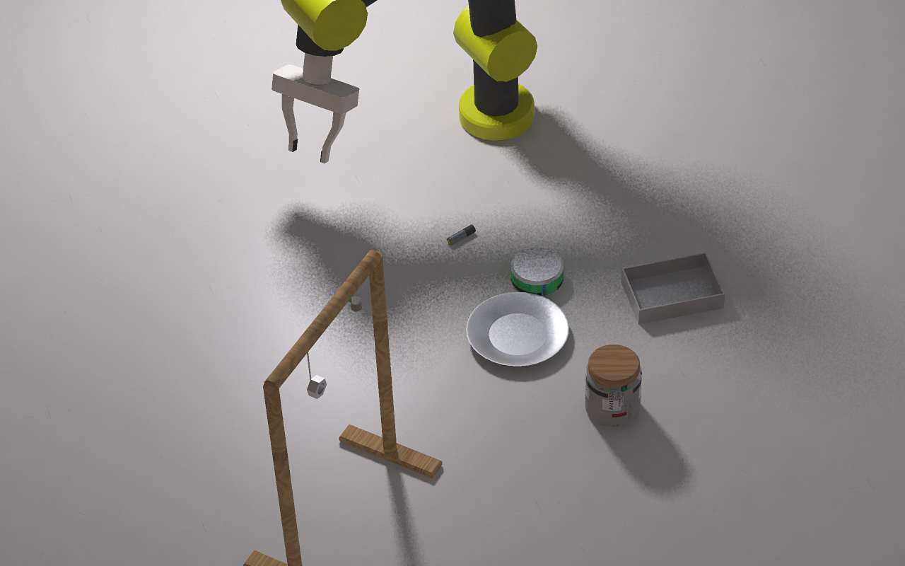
* **closer to viewer the cap @ <355, 303> vs the battery @ <461, 235>:** the cap
* **depth diff the surface at <846, 15> - the nut @ <317, 387>:** 106 cm
* **the surface at <856, 290> distance from lens:** 342 cm
* **the can @ <536, 271> depth estimate:** 342 cm
